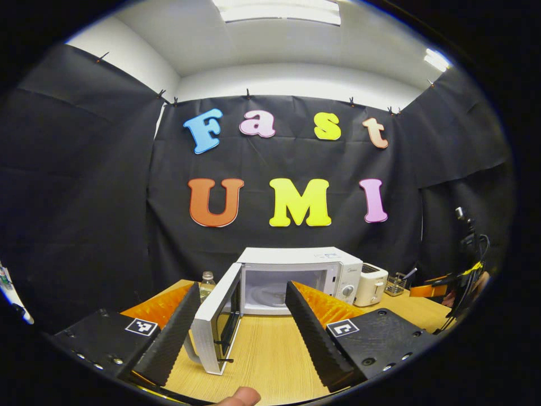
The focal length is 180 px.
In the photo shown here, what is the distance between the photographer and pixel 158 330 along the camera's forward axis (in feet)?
0.181

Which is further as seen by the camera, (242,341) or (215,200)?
(215,200)

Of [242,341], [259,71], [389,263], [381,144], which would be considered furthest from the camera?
[259,71]

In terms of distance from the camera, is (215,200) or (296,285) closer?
(296,285)

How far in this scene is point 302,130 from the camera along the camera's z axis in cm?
108.1

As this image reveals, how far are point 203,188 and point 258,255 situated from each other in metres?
0.583

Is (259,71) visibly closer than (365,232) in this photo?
No

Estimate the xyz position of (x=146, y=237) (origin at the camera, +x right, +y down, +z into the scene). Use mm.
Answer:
(-696, 225, 825)

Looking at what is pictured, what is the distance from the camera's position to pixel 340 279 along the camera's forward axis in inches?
19.30

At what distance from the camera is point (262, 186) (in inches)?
39.99

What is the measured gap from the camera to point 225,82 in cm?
144.8

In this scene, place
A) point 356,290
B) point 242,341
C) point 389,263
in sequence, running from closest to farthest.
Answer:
1. point 242,341
2. point 356,290
3. point 389,263

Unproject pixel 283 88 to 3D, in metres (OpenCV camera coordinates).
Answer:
(0.137, -1.056, 1.189)

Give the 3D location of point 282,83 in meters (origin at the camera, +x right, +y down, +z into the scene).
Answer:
(0.135, -1.131, 1.202)

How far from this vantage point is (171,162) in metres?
0.949

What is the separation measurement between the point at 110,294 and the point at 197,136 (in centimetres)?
120.0

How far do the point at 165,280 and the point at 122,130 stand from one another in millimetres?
1042

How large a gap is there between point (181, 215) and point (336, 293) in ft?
2.854

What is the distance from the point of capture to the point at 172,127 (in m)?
0.996

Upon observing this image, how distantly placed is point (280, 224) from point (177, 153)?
0.796 metres

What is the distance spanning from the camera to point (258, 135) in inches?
42.04

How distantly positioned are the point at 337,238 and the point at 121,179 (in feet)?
4.079

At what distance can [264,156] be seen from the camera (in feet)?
3.426
